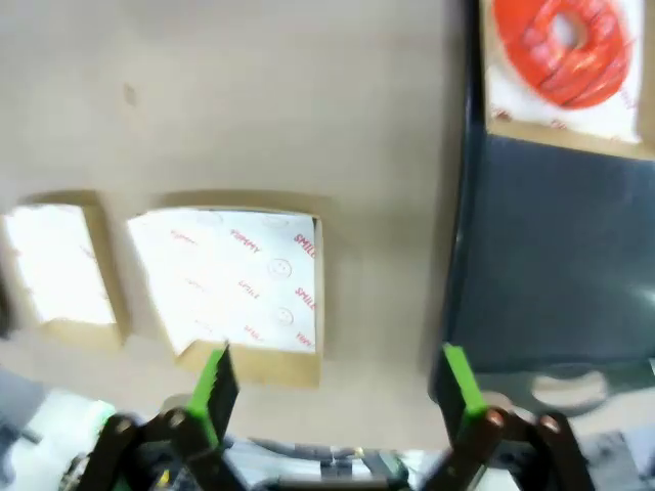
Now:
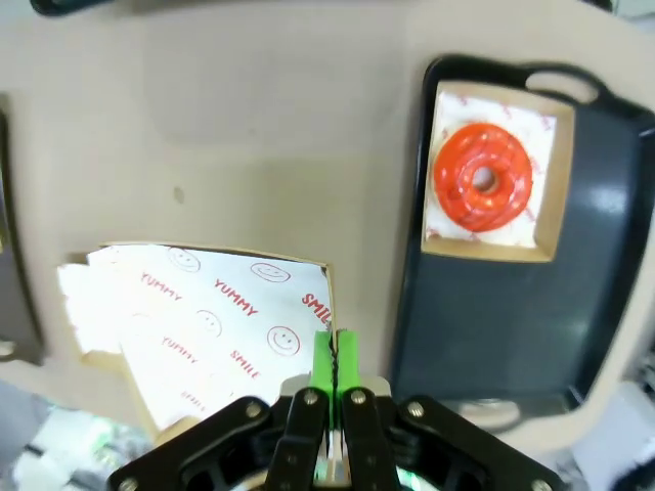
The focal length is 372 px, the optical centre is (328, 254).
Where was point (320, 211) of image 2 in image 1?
[323, 86]
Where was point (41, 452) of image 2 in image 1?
[36, 440]
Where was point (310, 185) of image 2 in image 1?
[305, 50]
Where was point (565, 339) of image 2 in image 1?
out of view
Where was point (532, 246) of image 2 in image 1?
[635, 141]
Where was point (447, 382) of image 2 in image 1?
[517, 346]
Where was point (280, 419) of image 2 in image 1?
on the gripper
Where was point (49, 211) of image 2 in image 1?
out of view
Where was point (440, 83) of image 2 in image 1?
out of view
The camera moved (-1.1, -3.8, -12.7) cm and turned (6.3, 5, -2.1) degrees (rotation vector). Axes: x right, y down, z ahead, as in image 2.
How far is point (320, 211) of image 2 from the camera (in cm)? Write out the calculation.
Same point in image 1: (323, 86)
Lens distortion: too large to triangulate
Estimated depth ≈ 34.7 cm
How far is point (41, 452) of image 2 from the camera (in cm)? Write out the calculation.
Same point in image 1: (36, 440)
Lens distortion: too large to triangulate
Estimated depth ≈ 50.8 cm
